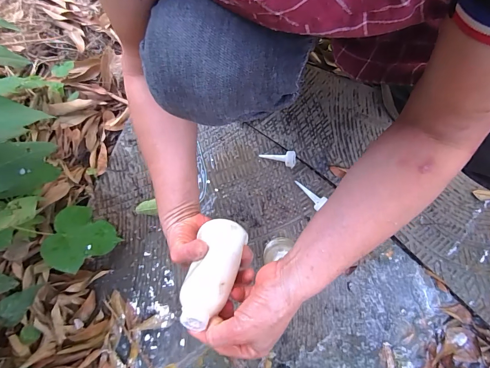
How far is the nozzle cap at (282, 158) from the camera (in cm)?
58.9
